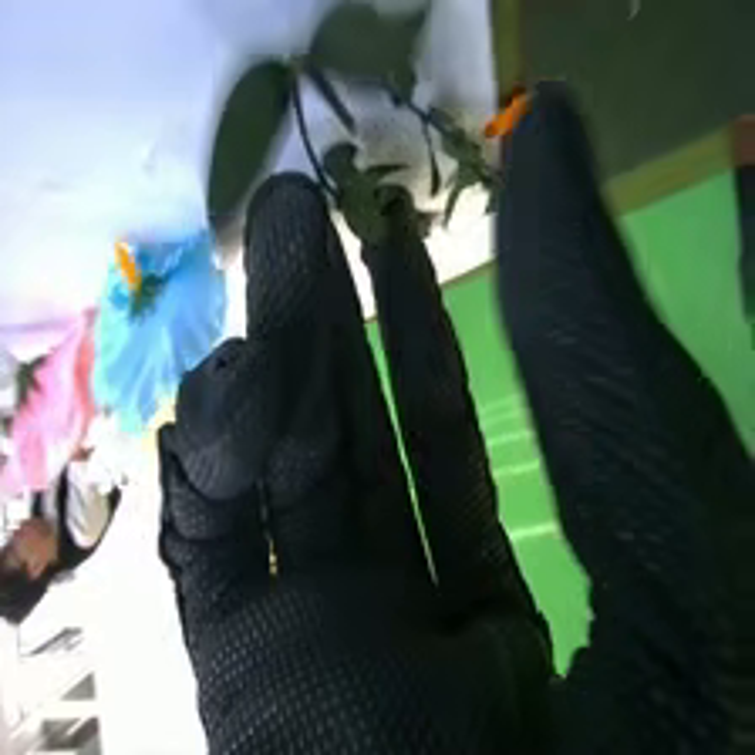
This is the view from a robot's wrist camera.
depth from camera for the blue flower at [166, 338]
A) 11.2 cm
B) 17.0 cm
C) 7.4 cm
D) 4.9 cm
A) 11.2 cm
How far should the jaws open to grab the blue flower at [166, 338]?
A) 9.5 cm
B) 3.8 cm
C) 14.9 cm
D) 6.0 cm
B) 3.8 cm
